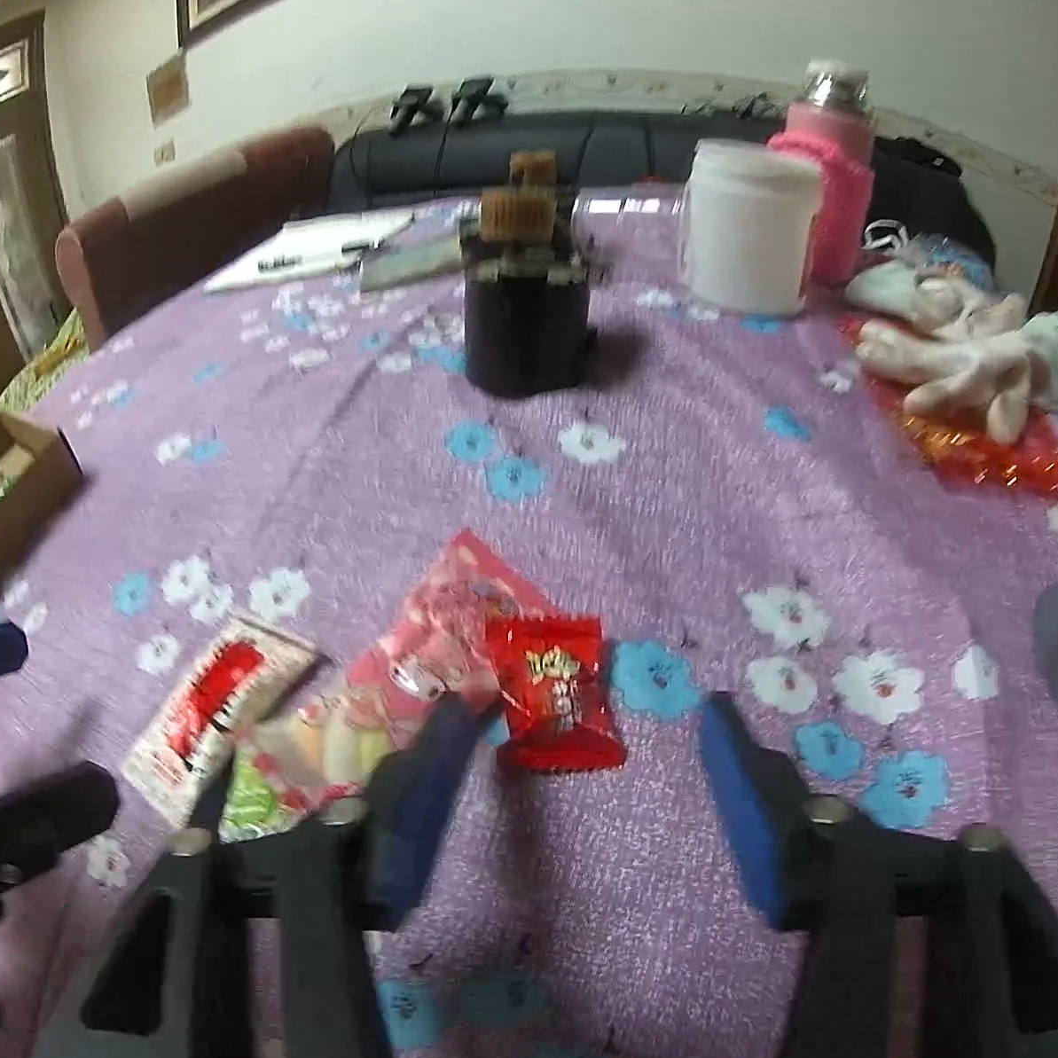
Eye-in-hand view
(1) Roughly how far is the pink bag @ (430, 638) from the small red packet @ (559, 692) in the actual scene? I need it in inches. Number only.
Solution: 1.5
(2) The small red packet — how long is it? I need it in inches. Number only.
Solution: 1.7
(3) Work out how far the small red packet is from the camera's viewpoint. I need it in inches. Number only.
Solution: 5.1
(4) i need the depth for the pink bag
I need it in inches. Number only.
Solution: 5.4
